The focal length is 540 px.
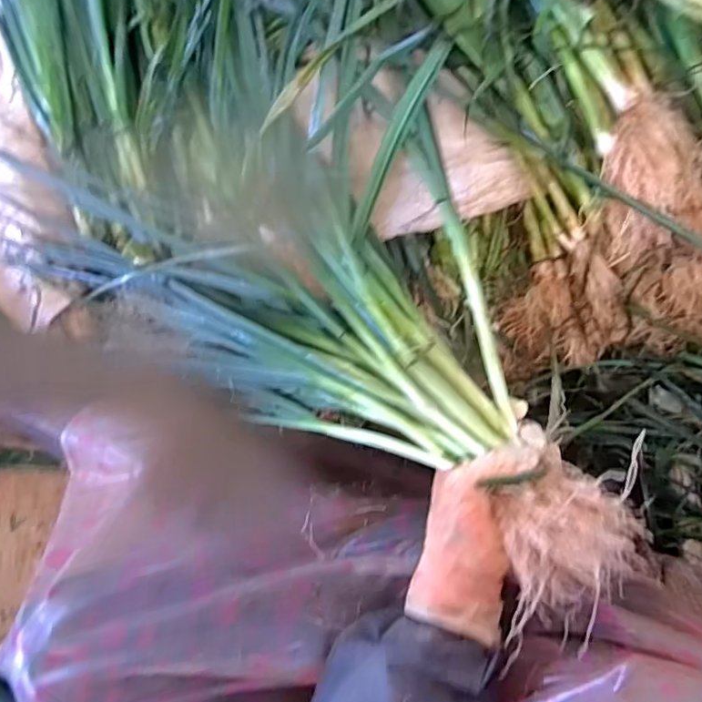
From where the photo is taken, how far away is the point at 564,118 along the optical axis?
45.6 cm

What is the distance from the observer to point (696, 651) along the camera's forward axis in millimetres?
358

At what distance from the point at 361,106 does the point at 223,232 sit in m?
0.188

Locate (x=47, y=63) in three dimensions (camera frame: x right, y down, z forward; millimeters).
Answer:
(-340, -324, 611)

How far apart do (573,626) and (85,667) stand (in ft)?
1.075

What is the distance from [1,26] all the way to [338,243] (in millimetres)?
522

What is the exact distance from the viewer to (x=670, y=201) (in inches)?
17.63

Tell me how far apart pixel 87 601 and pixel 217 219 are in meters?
0.360

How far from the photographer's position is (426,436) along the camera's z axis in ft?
1.352

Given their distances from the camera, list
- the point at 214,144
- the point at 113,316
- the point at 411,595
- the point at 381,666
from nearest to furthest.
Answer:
1. the point at 381,666
2. the point at 411,595
3. the point at 214,144
4. the point at 113,316

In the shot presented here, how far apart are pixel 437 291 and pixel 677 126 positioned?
0.250 m

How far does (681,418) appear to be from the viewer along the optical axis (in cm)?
61.4

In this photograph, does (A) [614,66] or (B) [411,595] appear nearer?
(B) [411,595]

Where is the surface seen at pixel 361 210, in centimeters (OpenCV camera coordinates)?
(0.9, -11.9, 45.2)

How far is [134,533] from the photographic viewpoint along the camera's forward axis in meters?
0.467

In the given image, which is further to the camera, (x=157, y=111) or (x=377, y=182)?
(x=157, y=111)

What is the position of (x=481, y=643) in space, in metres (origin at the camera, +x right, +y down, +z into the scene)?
(0.087, 0.194, 0.360)

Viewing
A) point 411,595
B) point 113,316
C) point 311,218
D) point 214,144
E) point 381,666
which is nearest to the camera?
point 381,666

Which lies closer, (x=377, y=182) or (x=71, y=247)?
(x=377, y=182)

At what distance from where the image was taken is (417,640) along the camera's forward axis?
36.0 centimetres

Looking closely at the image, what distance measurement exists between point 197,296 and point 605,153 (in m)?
0.403

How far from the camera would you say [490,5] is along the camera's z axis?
460 millimetres

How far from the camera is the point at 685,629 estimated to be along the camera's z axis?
0.378 m
